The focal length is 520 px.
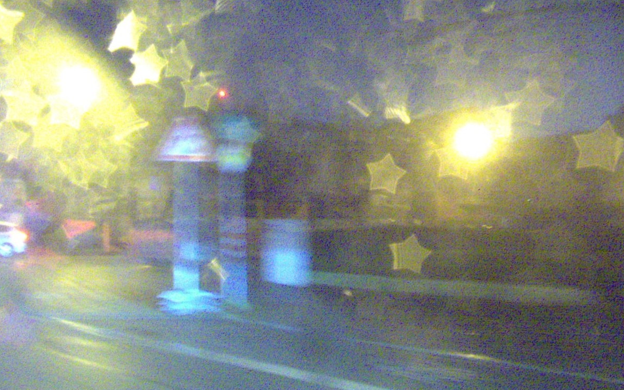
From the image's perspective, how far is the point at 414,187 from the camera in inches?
2328

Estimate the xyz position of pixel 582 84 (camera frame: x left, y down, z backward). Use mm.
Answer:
(-4613, -1848, -9979)

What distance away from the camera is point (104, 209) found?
35.8 meters

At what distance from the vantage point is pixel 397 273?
37.2 feet

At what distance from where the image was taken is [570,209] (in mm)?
13530

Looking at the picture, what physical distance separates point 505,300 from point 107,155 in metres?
32.3

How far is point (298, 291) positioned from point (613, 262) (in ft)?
18.5

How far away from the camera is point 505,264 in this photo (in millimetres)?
10182

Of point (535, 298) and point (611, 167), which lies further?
point (611, 167)

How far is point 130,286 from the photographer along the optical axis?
37.2 feet

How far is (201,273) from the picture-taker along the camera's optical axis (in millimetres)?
14487

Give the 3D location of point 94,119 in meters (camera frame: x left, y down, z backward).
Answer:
(16.98, -5.78, -39.21)

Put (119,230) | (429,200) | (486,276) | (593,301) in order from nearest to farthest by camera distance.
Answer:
(593,301) < (486,276) < (119,230) < (429,200)

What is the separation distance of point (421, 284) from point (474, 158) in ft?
164

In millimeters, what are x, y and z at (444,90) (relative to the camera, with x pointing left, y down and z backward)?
(-2352, -1851, -10122)

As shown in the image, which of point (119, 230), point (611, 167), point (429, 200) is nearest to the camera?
point (611, 167)

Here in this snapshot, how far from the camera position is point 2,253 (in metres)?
21.8

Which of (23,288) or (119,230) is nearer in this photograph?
(23,288)

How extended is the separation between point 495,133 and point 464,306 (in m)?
55.6

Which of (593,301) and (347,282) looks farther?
(347,282)

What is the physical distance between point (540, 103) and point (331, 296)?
497 centimetres

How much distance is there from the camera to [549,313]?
8.84 m

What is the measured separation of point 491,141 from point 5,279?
57.1m
